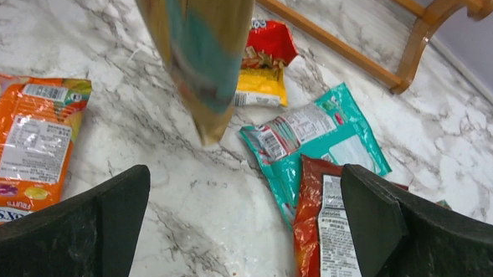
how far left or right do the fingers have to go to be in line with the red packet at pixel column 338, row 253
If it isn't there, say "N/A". 88 mm right
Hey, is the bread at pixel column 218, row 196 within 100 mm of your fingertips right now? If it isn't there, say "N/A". N/A
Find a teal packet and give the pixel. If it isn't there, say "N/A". column 326, row 136
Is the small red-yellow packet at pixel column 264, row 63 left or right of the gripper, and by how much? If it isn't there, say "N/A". 15 mm right
